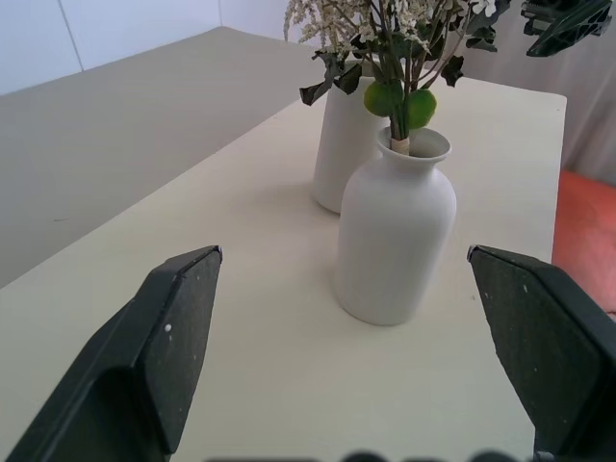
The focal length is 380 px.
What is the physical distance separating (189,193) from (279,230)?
0.116 meters

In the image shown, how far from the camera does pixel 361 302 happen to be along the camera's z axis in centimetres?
27.9

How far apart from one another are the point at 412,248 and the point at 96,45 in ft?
2.373

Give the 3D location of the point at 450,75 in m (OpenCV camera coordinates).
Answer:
(0.099, -0.109, 0.261)

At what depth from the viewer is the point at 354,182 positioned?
0.251m

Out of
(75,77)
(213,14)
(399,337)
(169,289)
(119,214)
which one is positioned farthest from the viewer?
(213,14)

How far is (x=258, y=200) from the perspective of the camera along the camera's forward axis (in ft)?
1.327

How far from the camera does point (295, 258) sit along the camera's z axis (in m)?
0.341

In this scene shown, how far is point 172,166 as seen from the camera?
453 millimetres

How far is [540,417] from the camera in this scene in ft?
0.240

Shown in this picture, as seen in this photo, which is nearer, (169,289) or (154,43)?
(169,289)

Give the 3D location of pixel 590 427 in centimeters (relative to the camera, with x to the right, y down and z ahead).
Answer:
(4.7, 3.3, 6.2)

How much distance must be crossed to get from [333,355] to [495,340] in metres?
0.192

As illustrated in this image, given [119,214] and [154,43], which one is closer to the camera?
[119,214]

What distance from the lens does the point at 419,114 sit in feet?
0.750

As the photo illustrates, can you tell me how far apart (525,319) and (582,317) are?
1.5 centimetres

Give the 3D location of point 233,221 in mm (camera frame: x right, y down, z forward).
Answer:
(-74, -10, 377)

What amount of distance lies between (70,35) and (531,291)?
803 millimetres

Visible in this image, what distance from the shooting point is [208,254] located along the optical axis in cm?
9.3

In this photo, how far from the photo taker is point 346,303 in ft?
0.956

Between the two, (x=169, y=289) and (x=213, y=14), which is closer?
(x=169, y=289)

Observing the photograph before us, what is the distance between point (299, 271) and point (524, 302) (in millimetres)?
257

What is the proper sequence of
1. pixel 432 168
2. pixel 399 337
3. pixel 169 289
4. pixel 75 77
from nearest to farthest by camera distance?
pixel 169 289 → pixel 432 168 → pixel 399 337 → pixel 75 77
